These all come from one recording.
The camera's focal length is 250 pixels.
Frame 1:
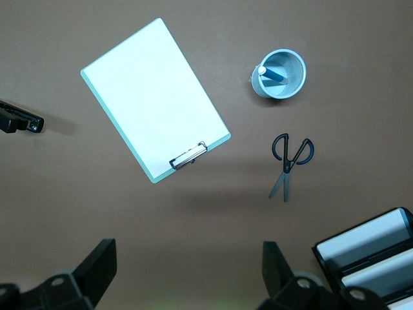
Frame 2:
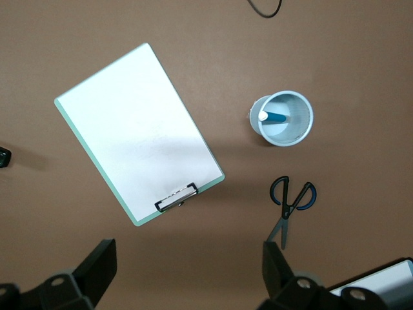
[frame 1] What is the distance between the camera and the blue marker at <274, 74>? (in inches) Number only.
19.3
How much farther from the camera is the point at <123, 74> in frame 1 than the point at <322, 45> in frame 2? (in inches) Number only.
3.5
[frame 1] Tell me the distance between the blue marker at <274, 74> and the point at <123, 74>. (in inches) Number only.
13.0
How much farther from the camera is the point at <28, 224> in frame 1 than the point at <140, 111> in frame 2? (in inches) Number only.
5.3
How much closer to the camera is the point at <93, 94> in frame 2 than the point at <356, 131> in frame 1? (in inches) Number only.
3.3
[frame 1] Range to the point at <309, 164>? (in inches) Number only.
23.2
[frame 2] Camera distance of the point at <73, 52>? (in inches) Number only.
18.8
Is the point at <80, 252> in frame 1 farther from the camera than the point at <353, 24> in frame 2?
Yes.
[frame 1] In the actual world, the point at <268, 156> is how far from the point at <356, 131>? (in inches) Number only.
8.3
